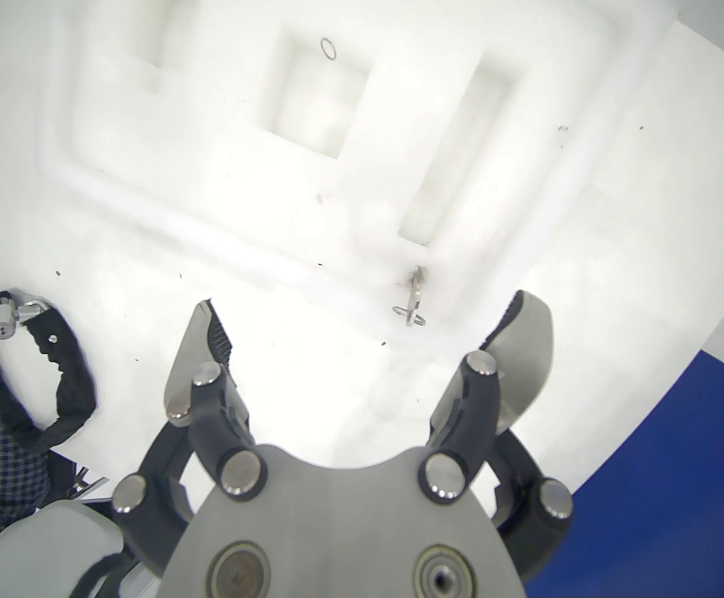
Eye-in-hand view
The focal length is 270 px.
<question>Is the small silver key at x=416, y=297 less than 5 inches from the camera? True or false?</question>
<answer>False</answer>
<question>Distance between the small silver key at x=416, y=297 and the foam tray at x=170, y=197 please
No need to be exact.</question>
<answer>About 6 inches</answer>
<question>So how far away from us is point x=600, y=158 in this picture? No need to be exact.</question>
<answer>About 6 inches</answer>
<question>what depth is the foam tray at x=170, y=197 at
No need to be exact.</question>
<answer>About 6 inches</answer>
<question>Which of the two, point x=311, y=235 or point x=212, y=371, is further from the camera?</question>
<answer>Point x=311, y=235</answer>
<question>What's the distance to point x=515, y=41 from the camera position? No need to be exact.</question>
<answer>About 5 inches</answer>
